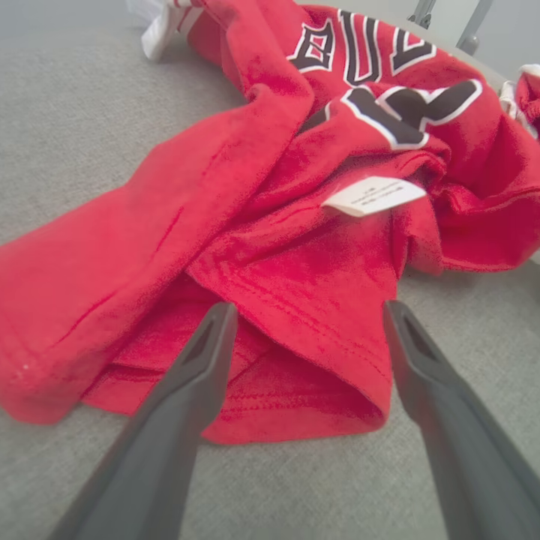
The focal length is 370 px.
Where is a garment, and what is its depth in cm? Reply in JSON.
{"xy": [64, 316], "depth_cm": 11.5}
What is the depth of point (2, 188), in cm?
16.6
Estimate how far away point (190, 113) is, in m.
0.236
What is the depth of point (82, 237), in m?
0.134
